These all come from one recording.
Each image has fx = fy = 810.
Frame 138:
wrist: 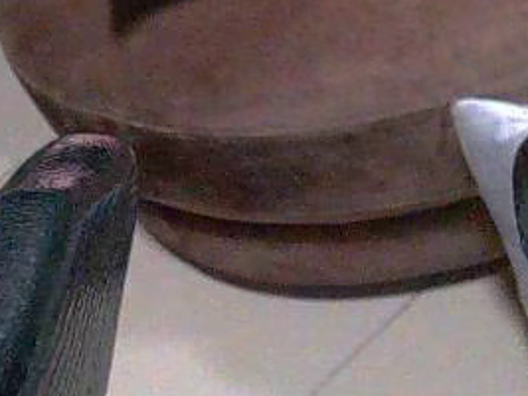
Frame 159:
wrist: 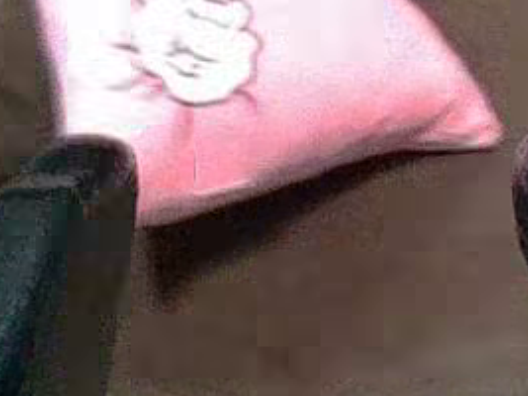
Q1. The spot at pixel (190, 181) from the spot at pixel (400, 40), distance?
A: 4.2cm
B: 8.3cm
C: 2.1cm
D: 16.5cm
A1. D

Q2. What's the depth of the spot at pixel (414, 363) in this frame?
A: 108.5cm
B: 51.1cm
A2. B

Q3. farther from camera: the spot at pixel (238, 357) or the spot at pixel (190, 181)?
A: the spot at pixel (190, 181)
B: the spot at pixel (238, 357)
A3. B

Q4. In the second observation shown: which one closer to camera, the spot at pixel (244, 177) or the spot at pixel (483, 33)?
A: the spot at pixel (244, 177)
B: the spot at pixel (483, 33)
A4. A

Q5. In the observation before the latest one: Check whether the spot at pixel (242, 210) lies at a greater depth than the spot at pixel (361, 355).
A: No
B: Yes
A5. A

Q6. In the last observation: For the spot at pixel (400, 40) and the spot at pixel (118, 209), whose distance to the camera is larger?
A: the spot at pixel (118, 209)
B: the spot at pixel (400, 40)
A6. B

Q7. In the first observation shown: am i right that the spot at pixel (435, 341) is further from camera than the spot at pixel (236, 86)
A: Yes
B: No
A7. A

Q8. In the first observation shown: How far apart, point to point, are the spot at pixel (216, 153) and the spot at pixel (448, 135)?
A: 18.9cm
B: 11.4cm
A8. A

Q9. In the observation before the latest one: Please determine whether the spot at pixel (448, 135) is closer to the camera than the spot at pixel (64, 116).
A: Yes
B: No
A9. A

